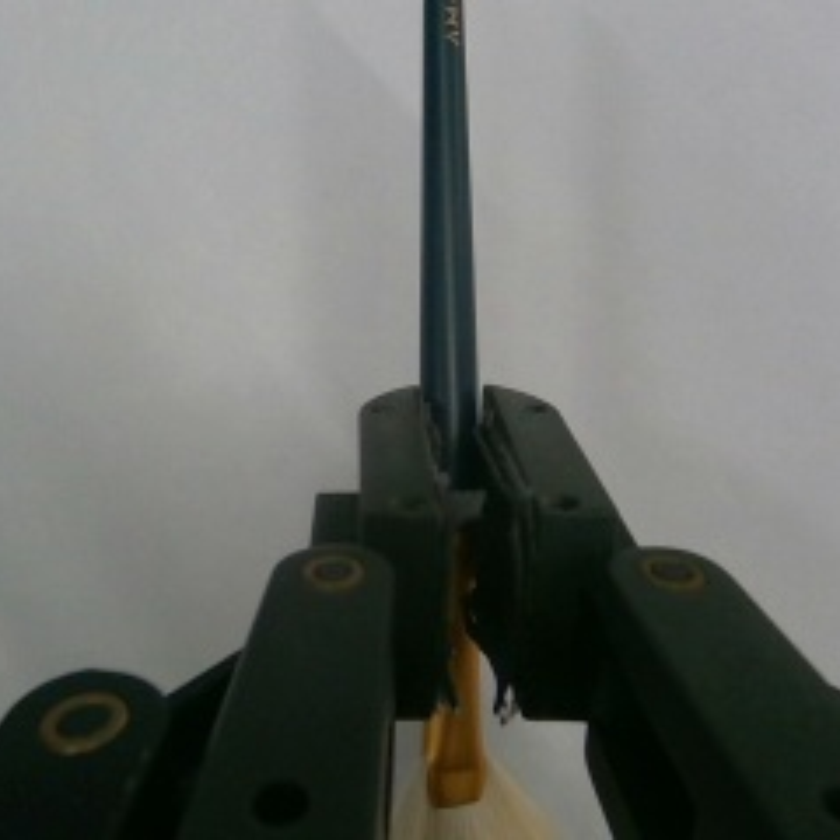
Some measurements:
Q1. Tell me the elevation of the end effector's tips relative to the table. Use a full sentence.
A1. The fingertips are 0.038 metres off the table.

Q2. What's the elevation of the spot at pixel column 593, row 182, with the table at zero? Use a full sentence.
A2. Relative to the table, the height of the spot at pixel column 593, row 182 is 0.000 metres.

